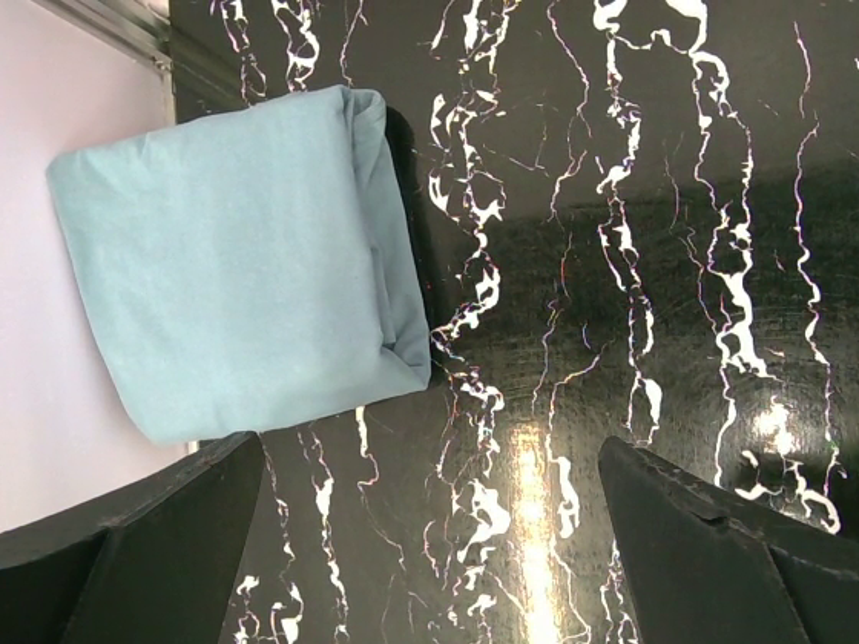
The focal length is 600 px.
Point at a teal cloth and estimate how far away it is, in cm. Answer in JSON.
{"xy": [240, 249], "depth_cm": 38.4}
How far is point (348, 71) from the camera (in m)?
0.42
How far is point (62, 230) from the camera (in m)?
0.43
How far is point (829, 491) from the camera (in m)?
0.34
